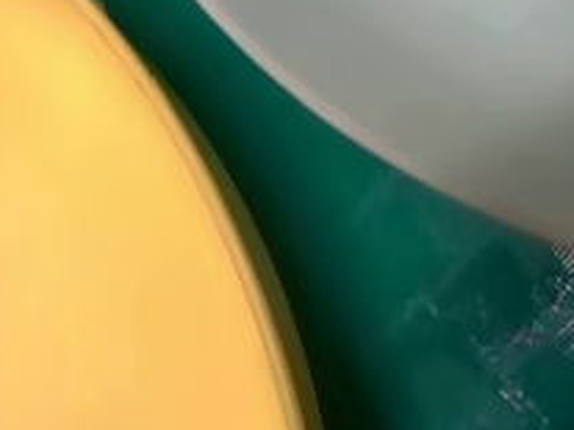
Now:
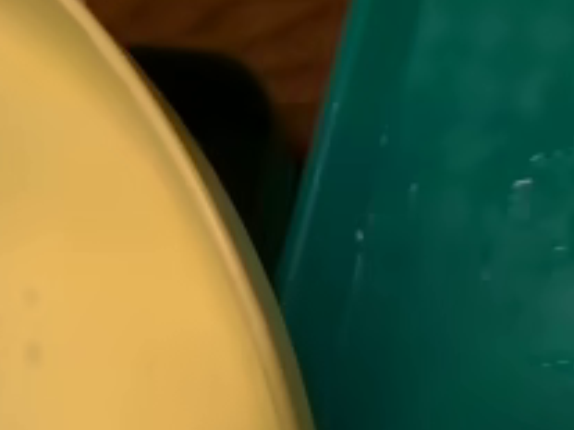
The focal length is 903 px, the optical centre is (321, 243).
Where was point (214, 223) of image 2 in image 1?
moved
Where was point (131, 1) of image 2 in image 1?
out of view
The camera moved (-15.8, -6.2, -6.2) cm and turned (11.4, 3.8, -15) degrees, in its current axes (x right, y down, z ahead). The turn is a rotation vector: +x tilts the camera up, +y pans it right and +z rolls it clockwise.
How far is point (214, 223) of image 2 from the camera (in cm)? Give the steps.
Match in image 1: it moved, so can't triangulate
Depth by eye ≈ 10.7 cm
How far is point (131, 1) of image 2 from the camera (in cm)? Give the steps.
Match in image 1: out of view, so can't triangulate
Depth by eye ≈ 29.9 cm
